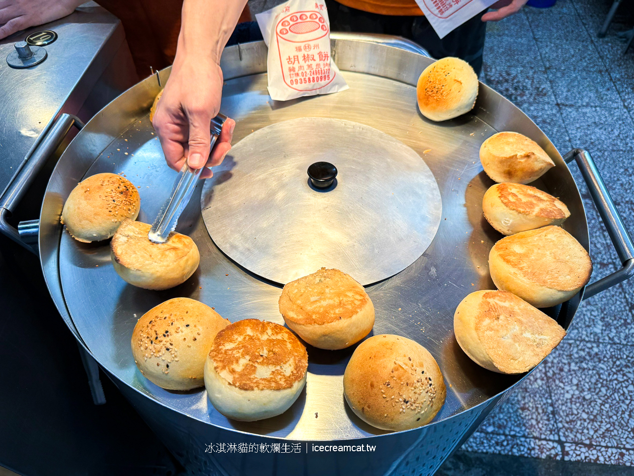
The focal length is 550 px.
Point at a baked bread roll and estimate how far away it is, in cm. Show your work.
Location: (504, 331)
Endpoints: (453, 316), (554, 346)
Size in the image = sqrt((554 - 453)^2 + (346 - 316)^2) = 105 px
Real size: about 9.5 cm
Distance = focal length * real size / size in the image = 550 * 9.5 / 105 = 49.8 cm
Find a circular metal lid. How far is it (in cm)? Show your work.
Location: (328, 217)
Endpoints: (201, 199), (441, 205)
Size in the image = sqrt((441 - 201)^2 + (205 - 199)^2) = 240 px
Real size: about 26.0 cm
Distance = focal length * real size / size in the image = 550 * 26.0 / 240 = 59.6 cm
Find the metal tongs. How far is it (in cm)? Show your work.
Location: (181, 191)
Endpoints: (154, 242), (222, 114)
Size in the image = sqrt((222 - 154)^2 + (242 - 114)^2) = 145 px
Real size: about 15.0 cm
Distance = focal length * real size / size in the image = 550 * 15.0 / 145 = 56.9 cm
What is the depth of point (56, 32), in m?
0.757
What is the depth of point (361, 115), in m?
0.700
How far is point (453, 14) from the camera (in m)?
0.742
